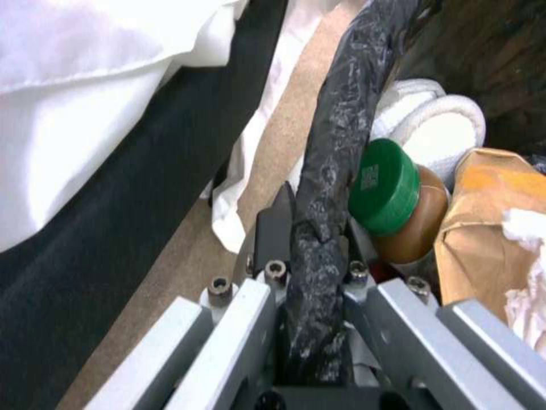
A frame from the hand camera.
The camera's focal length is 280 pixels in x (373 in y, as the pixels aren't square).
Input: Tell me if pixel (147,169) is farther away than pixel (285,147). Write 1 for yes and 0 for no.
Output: 0
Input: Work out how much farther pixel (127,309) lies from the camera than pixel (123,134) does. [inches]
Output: 11.0 inches
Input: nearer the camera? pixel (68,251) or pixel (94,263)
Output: pixel (68,251)
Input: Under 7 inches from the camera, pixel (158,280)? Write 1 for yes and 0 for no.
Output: 0
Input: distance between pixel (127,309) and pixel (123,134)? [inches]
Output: 13.6 inches
